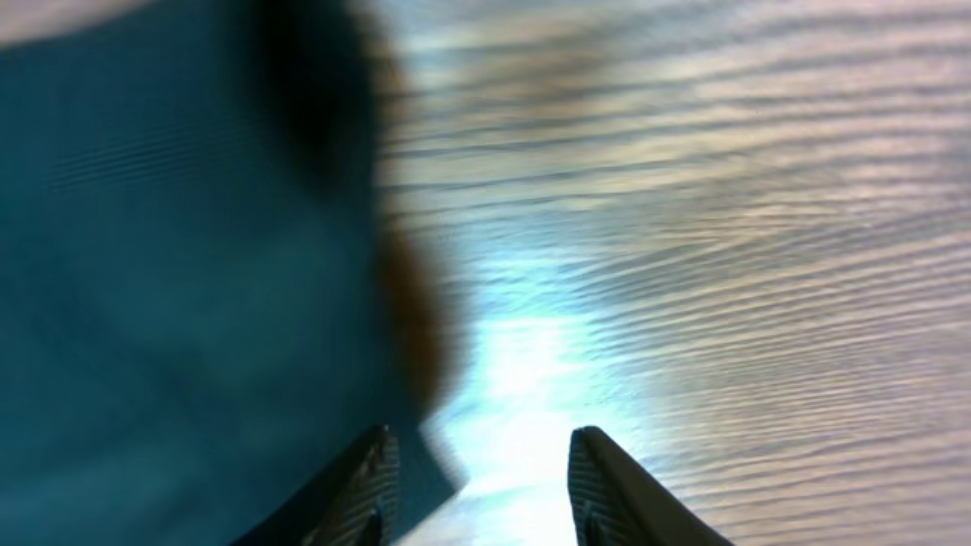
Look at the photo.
Query: Approach-axis distance from fingertips to the grey garment at (201, 357), please.
Result: Roughly 7.4 centimeters.
Query: hmm, the grey garment at (201, 357)... left of my hand or right?
Result: Should be left.
